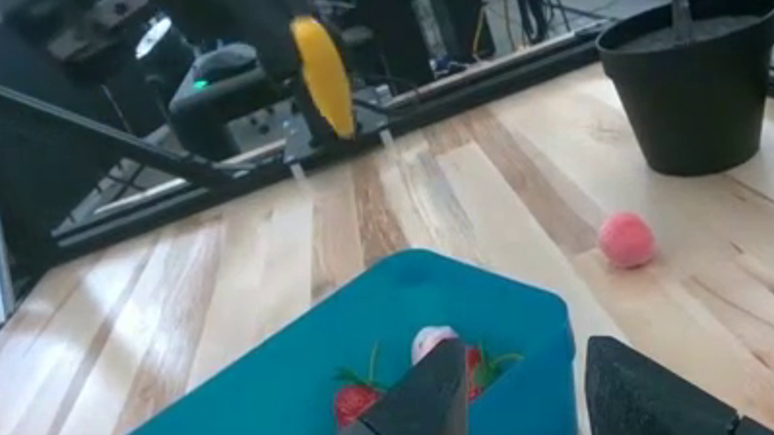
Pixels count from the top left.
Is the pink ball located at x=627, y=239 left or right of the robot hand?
right
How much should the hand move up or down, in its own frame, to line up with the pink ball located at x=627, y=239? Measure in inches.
2.7 down
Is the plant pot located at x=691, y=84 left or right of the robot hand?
right
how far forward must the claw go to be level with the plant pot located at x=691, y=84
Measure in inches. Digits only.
12.5
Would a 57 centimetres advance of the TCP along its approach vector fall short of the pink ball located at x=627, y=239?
No
